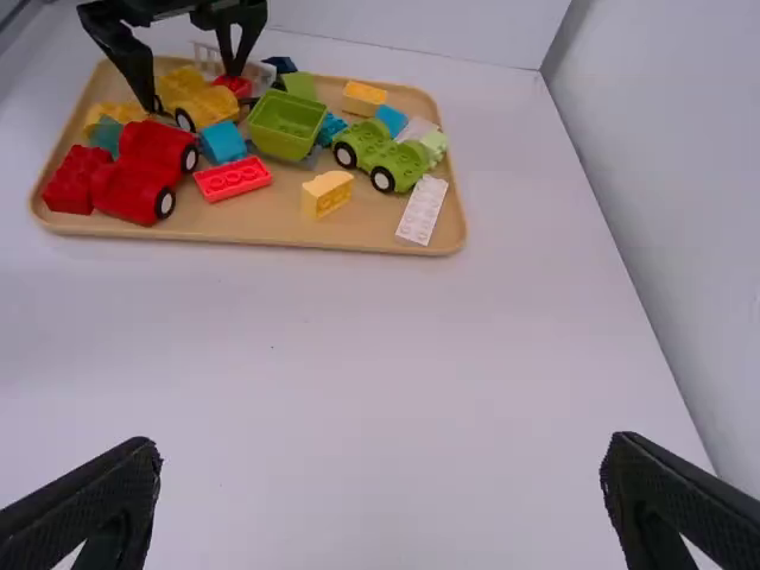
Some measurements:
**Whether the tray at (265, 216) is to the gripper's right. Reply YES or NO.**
NO

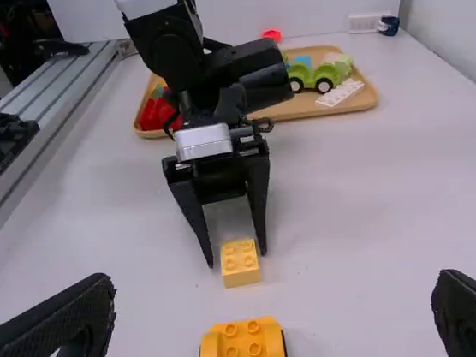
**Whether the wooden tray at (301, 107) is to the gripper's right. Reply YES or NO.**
YES

